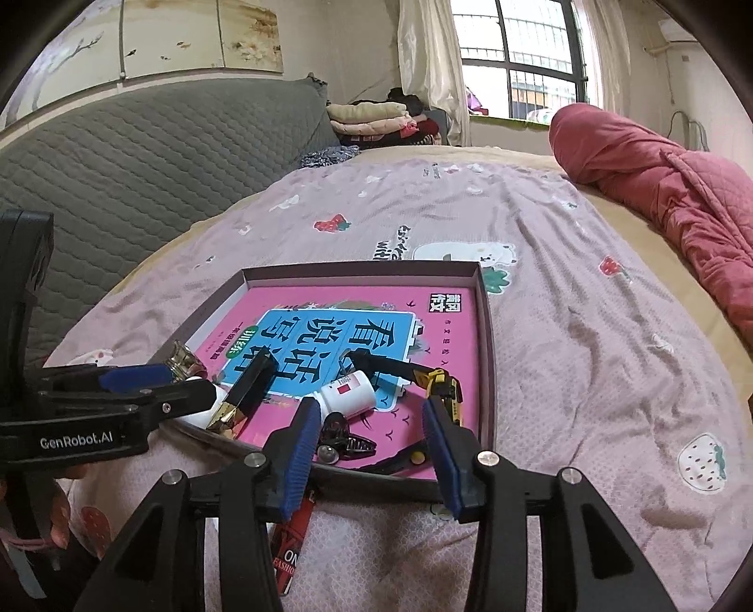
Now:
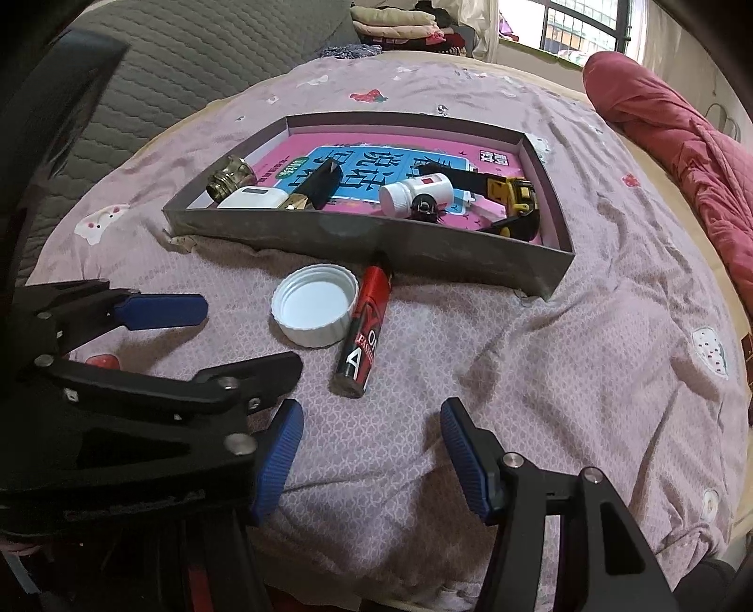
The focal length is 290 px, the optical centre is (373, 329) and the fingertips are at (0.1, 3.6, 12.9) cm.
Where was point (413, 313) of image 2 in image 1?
[334, 526]
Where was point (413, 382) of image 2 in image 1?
[326, 591]
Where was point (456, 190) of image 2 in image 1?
[388, 377]
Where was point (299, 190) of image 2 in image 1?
[230, 396]
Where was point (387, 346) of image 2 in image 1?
[308, 557]
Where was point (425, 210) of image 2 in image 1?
[333, 435]
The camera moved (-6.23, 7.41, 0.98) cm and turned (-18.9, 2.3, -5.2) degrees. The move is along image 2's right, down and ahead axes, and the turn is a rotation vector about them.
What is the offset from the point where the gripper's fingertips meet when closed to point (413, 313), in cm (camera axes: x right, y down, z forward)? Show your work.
Match in image 1: (334, 526)
Lens distortion: too large to triangulate
Estimated depth ≈ 16.4 cm
Right of the camera = (x - centre x) × depth / focal length = (413 - 373) × 16.4 / 290 = 2.3 cm
Down from the camera = (y - centre y) × depth / focal length = (313 - 329) × 16.4 / 290 = -0.9 cm
From the fingertips = (right, down, depth) - fingertips = (2.3, -0.9, 16.4) - (0.1, 3.6, 12.9) = (2.2, -4.5, 3.5) cm
Would the fingertips close on that exact spot? no
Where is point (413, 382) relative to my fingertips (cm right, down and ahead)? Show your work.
Match in image 1: (326, 591)
Lens distortion: too large to triangulate
Estimated depth ≈ 14.1 cm
Right of the camera = (x - centre x) × depth / focal length = (413 - 373) × 14.1 / 290 = 1.9 cm
Down from the camera = (y - centre y) × depth / focal length = (382 - 329) × 14.1 / 290 = 2.6 cm
From the fingertips = (right, down, depth) - fingertips = (1.9, 2.6, 14.1) - (0.1, 3.6, 12.9) = (1.8, -1.0, 1.2) cm
Would the fingertips close on that exact spot? maybe
